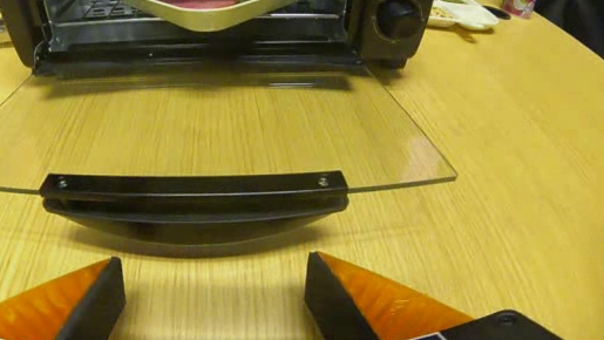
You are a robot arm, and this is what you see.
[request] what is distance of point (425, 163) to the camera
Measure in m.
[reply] It's roughly 0.249 metres from the lens.
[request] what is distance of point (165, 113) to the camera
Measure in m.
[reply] It's roughly 0.257 metres from the lens.
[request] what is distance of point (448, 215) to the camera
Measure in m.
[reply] It's roughly 0.219 metres from the lens.
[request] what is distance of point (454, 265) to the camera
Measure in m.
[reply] It's roughly 0.194 metres from the lens.
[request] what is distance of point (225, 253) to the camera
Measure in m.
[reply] It's roughly 0.187 metres from the lens.
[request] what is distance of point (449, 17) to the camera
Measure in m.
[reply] It's roughly 0.412 metres from the lens.
